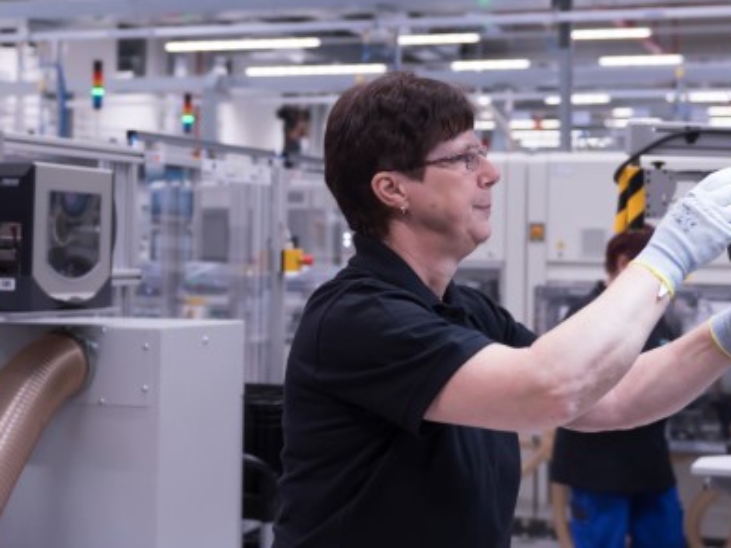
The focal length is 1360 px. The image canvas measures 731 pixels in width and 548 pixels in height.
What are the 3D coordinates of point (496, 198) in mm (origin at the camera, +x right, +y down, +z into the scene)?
(629, -362, 6524)

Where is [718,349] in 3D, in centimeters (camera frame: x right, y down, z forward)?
(52, 11, 200)

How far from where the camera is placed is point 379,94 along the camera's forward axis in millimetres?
1910

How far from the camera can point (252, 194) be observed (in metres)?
6.44

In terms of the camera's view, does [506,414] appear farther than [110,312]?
No

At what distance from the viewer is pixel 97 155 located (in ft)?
12.5

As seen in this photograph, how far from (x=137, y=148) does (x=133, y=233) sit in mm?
267

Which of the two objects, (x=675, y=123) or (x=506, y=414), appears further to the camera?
(x=675, y=123)

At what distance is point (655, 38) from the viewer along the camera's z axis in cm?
1442

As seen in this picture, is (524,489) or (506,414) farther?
(524,489)

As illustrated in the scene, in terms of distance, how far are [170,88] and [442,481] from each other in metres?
8.40

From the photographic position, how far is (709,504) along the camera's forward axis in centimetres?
638

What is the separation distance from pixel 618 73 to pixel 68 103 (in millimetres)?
3989

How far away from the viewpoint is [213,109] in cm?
876

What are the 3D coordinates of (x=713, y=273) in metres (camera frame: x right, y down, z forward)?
(1.54, 0.00, 6.06)

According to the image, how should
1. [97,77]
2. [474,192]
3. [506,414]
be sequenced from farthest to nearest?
1. [97,77]
2. [474,192]
3. [506,414]

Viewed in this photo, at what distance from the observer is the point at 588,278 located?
6429 mm

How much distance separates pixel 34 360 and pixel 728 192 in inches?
69.3

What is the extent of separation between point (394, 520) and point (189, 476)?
1.56m

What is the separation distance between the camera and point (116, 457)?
10.4ft

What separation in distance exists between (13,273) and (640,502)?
2.75 m

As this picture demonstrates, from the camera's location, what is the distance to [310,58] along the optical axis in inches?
573

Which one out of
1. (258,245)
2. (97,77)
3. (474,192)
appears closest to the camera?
(474,192)
